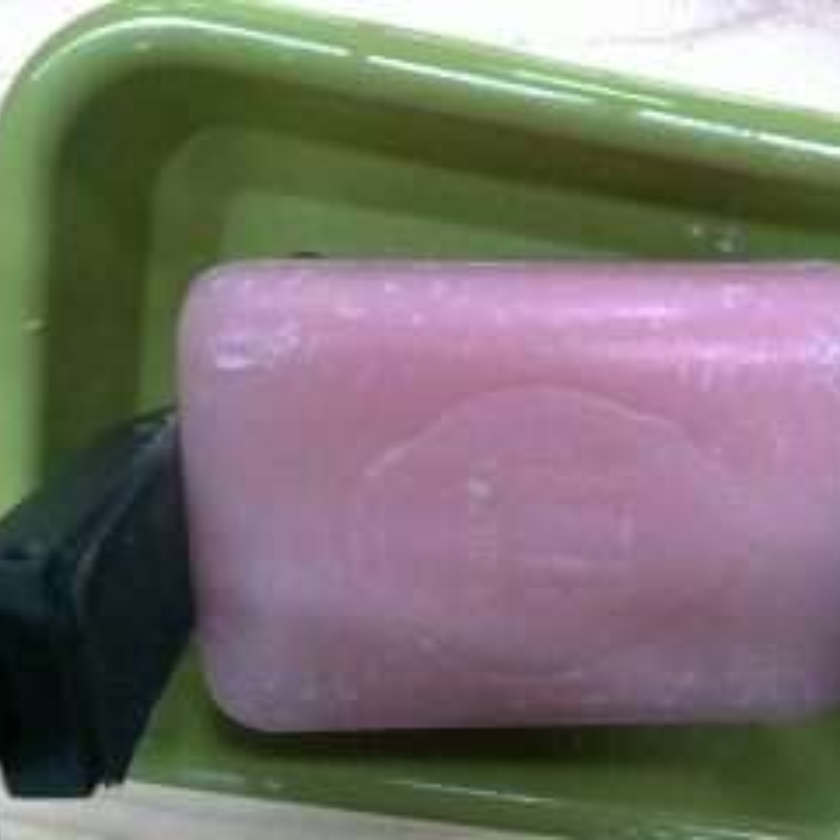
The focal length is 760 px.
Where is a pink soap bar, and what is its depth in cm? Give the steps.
Position in the image: (540, 463)
Endpoints: (544, 264), (544, 722)
Span in pixels = 722 - 264 = 458 px
Physical span ~ 4.6 cm
Distance = focal length * physical span / span in pixels = 760 * 4.6 / 458 = 7.6 cm
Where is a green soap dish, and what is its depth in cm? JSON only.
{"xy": [222, 131], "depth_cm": 9.3}
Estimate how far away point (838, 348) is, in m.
0.067
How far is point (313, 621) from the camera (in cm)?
7.5
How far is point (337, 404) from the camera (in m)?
0.068
